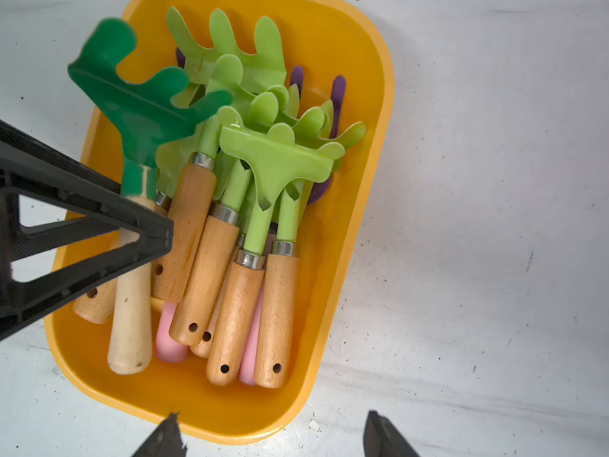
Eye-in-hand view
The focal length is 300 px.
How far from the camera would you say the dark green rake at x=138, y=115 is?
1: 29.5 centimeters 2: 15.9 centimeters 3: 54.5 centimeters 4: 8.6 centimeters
2
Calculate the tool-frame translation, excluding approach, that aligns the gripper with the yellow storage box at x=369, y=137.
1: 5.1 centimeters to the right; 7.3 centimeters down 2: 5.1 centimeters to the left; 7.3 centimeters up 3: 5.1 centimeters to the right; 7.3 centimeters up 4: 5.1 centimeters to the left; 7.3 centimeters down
3
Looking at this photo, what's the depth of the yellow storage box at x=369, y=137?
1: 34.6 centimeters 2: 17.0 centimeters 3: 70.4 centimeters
2
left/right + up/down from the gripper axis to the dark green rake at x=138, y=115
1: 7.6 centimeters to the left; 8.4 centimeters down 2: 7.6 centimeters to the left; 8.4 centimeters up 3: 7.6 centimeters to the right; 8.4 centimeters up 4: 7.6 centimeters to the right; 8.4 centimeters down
2
